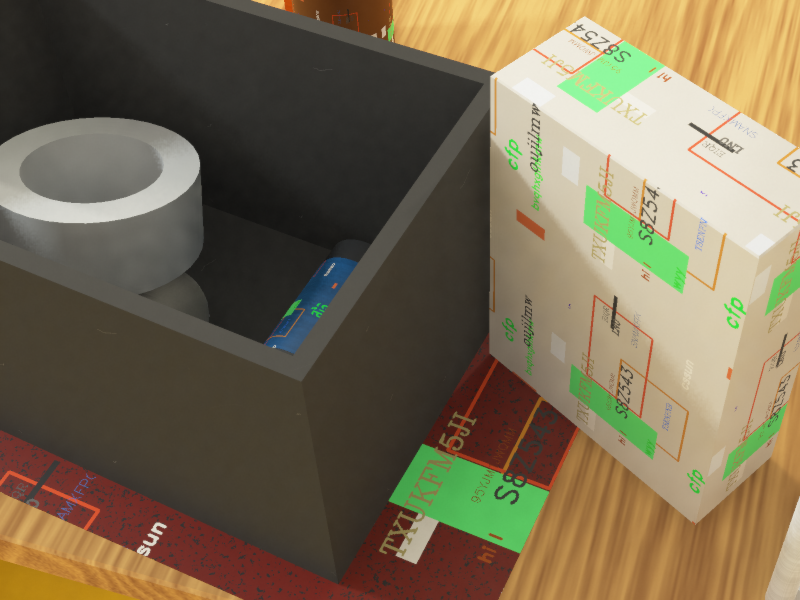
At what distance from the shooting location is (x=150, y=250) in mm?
684

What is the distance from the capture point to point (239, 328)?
2.475 feet

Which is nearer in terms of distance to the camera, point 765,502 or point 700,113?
point 700,113

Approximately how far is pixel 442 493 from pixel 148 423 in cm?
15.9

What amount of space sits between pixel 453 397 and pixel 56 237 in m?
0.227

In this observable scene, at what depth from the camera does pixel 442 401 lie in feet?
2.325

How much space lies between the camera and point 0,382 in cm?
67.1

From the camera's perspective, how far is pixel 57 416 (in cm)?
66.7

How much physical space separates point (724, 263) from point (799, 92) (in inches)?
15.10

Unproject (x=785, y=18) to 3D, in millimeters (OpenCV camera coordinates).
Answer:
(268, -195, 912)

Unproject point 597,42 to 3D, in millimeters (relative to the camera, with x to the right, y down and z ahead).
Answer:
(89, -116, 592)

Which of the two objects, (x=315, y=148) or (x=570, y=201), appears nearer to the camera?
(x=570, y=201)

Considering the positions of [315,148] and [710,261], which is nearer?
[710,261]

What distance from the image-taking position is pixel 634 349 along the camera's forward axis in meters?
0.614

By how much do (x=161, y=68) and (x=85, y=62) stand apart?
60 mm

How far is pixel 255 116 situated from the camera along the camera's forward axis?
0.731 metres

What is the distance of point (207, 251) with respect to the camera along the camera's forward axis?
794 mm
